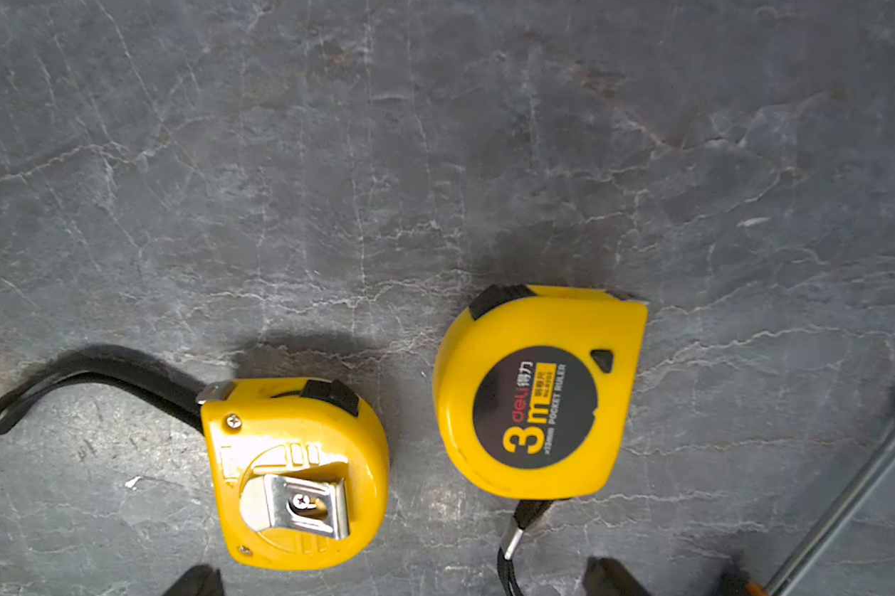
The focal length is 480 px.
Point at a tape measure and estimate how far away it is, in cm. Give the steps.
Pixel: (535, 369)
Edges: (510, 497), (551, 286)
Apparent size = √((551 − 510)² + (497 − 286)²) = 215 px
Real size ≈ 5.9 cm
Distance = focal length × real size / apparent size = 480 × 5.9 / 215 = 13.2 cm
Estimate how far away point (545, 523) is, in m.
0.18
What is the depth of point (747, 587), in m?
0.17
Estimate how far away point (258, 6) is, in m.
0.13
